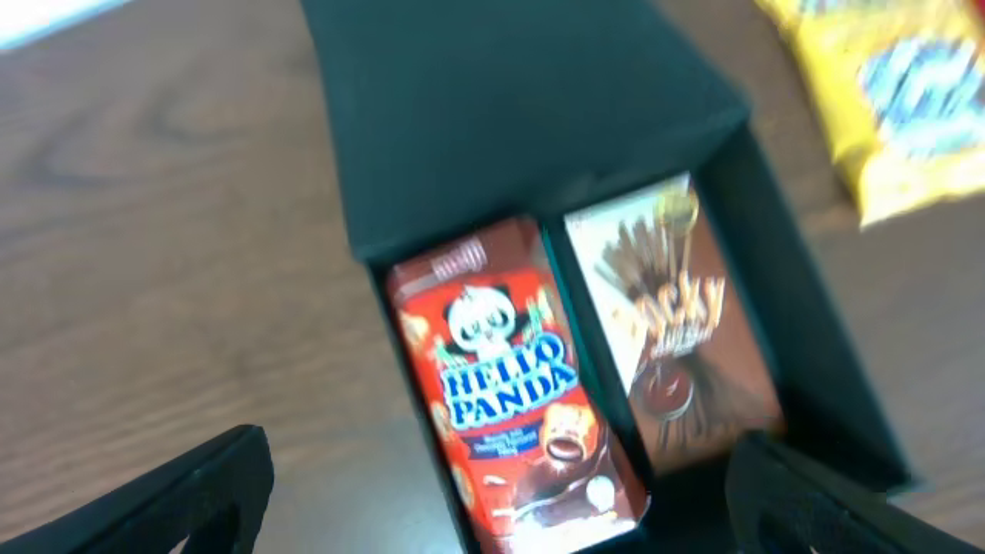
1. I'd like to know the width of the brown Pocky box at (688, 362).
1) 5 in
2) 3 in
2
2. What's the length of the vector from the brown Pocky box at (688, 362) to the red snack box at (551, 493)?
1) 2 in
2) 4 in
2
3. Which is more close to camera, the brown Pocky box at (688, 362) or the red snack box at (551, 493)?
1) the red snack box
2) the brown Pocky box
1
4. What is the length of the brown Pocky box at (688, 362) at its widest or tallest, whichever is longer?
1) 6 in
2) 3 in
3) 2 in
1
